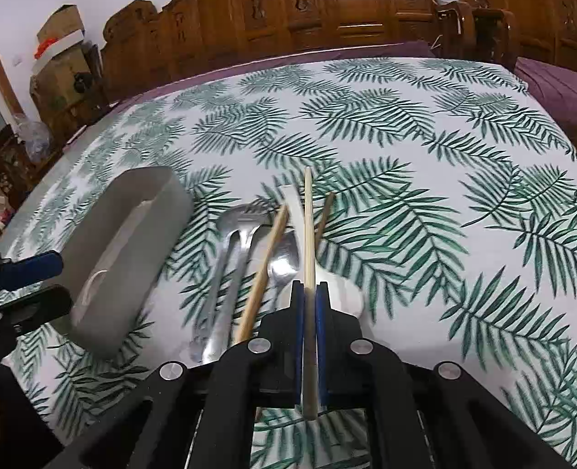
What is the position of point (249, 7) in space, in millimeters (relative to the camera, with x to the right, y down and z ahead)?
(-212, -1076, 1019)

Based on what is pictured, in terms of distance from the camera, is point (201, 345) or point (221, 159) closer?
point (201, 345)

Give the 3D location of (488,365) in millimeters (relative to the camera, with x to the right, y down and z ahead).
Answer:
(126, 87, 134)

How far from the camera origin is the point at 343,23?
950 millimetres

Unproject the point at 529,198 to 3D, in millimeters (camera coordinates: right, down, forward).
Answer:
(234, -32, 199)

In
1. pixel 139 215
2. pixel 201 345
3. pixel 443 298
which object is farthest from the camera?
pixel 139 215

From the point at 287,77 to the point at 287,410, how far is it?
1.928 ft

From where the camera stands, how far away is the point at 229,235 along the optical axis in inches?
10.52

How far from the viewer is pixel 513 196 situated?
207 mm

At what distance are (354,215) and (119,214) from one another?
0.968 feet

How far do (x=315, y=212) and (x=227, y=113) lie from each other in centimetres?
33.0

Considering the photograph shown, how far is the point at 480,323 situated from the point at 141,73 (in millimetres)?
1982

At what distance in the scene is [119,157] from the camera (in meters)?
0.507

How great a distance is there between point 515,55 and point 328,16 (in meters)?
0.837

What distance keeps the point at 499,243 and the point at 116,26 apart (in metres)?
2.194

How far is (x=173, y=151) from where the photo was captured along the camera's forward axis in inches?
16.99

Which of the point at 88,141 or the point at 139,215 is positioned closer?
the point at 139,215

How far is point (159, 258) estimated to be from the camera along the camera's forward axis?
259mm

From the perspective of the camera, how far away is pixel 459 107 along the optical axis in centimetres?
32.3

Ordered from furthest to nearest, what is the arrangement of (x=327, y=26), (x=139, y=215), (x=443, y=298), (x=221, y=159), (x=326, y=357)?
(x=327, y=26), (x=221, y=159), (x=139, y=215), (x=443, y=298), (x=326, y=357)

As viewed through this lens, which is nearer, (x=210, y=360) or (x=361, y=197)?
(x=210, y=360)

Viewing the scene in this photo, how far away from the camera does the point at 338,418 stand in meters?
0.144

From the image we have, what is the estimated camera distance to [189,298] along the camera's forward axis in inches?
9.11
